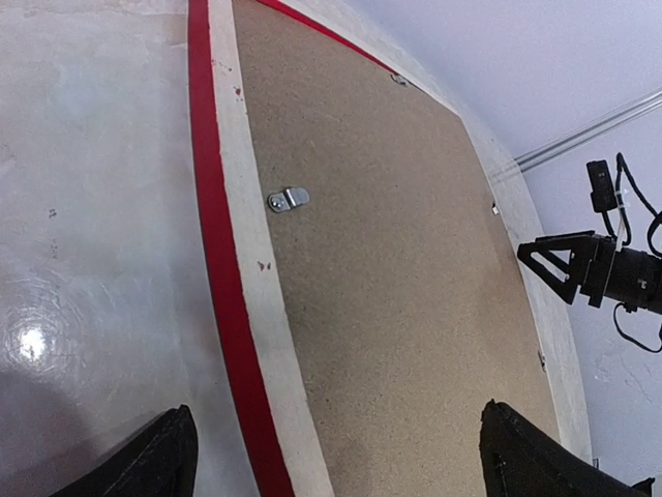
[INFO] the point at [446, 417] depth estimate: 18.4cm
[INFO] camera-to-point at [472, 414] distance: 20.5cm
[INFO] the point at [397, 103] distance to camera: 30.9cm
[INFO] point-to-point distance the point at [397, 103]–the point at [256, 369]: 27.0cm
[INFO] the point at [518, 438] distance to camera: 7.2cm
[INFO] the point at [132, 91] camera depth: 12.3cm
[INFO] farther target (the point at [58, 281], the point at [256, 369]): the point at [256, 369]
